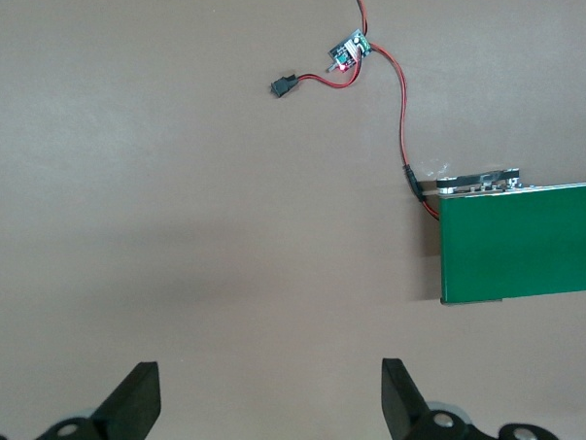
Query: Is point (58, 308) located more distant from the camera compared to point (105, 433)? Return a boolean.
Result: True
Query: What's the depth to point (285, 288) (metres)? Just the number.
Result: 0.597
Query: How far into the scene is point (197, 114), counting from the camera (metres)? Just the number.
Result: 0.551
Query: Could you estimate how far point (432, 272) is from the camera (metres)? Just the number.
Result: 0.584
